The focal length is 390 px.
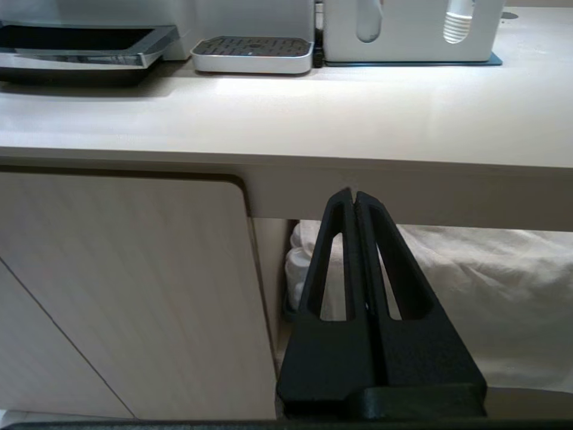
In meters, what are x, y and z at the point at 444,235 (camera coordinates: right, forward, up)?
(0.316, 0.750, -0.040)

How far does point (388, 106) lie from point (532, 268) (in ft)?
1.46

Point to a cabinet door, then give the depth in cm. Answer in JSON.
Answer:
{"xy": [99, 286], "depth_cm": 66.4}

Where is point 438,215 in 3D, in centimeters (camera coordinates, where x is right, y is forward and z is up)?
(19.1, 47.1, 0.0)

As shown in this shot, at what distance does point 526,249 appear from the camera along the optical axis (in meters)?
0.71

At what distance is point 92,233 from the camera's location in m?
0.57

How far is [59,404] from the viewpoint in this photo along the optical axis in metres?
1.08

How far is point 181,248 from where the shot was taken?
0.57 meters

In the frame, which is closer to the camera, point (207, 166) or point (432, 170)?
point (432, 170)

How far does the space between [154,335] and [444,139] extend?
620 mm

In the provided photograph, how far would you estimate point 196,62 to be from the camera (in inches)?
24.64

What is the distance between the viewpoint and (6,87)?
0.63 m

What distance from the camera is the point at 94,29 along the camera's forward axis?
0.64m

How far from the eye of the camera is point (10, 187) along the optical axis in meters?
0.53

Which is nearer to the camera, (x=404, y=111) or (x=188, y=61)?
(x=404, y=111)

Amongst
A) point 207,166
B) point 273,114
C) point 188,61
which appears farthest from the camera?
point 188,61

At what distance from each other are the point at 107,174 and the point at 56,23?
333 millimetres

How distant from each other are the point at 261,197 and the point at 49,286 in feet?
1.41
